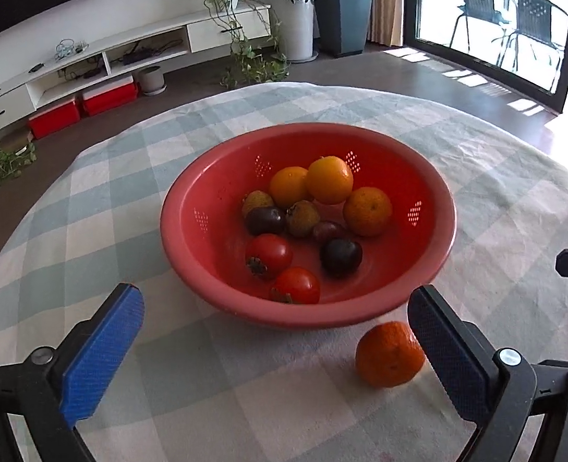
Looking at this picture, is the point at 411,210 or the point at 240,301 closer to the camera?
the point at 240,301

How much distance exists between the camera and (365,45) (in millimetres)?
2081

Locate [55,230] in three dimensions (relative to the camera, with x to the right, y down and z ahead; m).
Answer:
(-0.239, 0.006, 0.277)

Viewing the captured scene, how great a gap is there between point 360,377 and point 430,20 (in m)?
2.954

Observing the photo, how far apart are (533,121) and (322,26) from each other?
159.4 centimetres

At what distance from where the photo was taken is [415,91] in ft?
5.198

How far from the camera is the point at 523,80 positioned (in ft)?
5.106

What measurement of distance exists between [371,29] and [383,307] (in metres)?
2.757

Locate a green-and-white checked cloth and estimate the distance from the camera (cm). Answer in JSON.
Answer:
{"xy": [520, 196], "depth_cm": 27.0}

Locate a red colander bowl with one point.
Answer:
[191, 237]

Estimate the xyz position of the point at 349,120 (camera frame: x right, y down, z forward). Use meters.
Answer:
(0.086, -0.141, 0.394)

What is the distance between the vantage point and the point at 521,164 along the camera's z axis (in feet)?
1.015

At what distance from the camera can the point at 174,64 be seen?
1940mm

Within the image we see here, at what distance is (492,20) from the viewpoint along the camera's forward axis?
5.439ft

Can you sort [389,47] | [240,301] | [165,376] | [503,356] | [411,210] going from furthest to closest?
[389,47], [411,210], [165,376], [240,301], [503,356]

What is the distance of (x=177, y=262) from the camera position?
0.173 meters

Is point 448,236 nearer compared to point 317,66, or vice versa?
point 448,236

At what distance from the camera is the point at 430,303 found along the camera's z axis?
0.100m

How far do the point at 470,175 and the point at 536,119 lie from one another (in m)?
1.731
